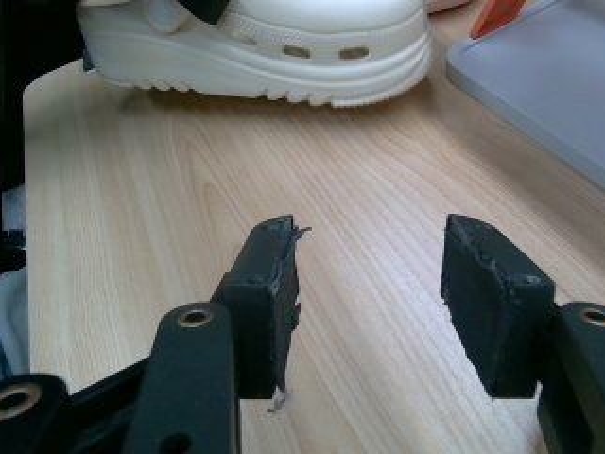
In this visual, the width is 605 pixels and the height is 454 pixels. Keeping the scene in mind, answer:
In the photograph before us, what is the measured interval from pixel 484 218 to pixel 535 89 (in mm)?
101

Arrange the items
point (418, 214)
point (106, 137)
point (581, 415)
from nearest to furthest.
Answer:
1. point (581, 415)
2. point (418, 214)
3. point (106, 137)

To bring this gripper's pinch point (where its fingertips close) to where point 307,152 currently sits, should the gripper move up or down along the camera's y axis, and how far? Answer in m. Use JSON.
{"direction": "up", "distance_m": 0.057}

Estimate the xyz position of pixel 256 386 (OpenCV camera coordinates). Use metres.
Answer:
(-0.008, 0.029, 0.074)

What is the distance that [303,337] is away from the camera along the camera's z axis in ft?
0.663

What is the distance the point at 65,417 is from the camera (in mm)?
58

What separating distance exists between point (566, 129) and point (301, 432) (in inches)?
8.41

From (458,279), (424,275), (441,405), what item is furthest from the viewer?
(424,275)

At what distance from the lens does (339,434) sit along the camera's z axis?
173 mm

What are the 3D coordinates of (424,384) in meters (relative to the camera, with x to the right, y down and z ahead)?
(0.053, 0.069, 0.175)

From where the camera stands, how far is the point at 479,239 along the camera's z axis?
0.286ft

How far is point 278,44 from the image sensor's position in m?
0.252

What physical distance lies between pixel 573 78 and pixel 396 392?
0.222 metres

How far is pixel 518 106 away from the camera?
241 mm

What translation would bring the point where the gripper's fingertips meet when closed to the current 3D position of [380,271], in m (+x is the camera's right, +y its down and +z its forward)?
(0.023, 0.017, 0.100)

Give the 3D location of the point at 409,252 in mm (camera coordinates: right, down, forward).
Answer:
(57, 14, 214)

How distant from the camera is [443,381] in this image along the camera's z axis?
173 mm

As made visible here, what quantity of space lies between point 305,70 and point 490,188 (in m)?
0.133

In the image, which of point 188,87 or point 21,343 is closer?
point 21,343

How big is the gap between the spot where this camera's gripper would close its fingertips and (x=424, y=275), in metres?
0.104

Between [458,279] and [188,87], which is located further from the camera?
[188,87]

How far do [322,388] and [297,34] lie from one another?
195 mm

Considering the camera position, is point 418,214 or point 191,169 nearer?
point 418,214

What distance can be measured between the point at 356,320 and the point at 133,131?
24.7 cm

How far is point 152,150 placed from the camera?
0.321 metres

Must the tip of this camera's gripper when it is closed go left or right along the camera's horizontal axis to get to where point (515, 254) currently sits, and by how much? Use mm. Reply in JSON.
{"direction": "right", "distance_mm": 24}

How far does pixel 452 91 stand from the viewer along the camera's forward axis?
0.276 meters
